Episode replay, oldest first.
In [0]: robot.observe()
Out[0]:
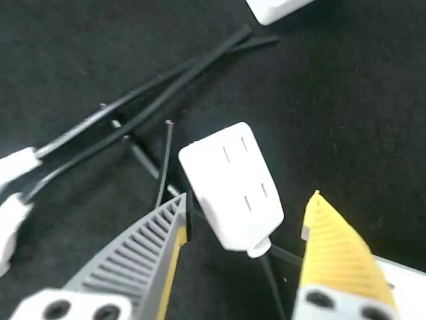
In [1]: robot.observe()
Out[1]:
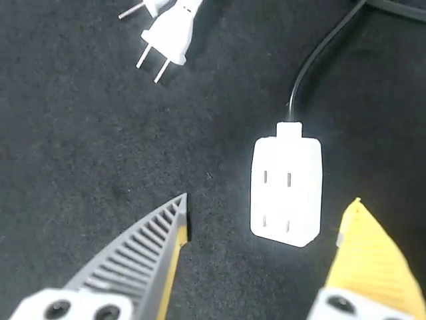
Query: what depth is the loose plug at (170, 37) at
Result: The depth is 6 in.
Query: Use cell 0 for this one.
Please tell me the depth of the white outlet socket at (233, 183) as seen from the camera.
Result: The depth is 5 in.
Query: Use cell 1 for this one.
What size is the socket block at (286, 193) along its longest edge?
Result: 2 in or so.
